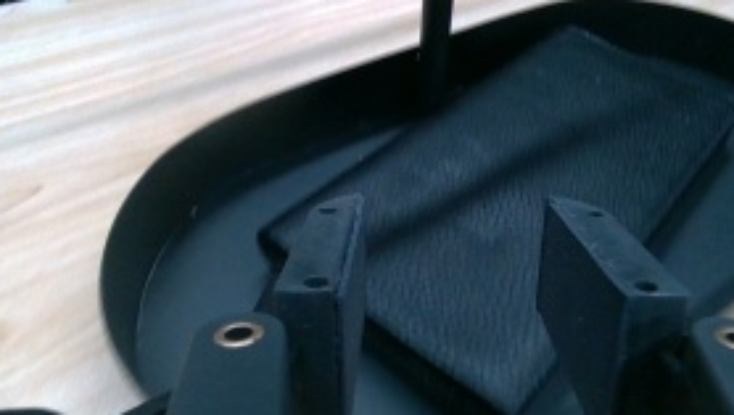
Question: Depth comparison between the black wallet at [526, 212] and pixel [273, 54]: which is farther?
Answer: Pixel [273, 54]

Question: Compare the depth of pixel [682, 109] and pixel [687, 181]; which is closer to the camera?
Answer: Pixel [687, 181]

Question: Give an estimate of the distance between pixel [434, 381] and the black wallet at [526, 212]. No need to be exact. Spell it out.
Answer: Sixty-eight millimetres

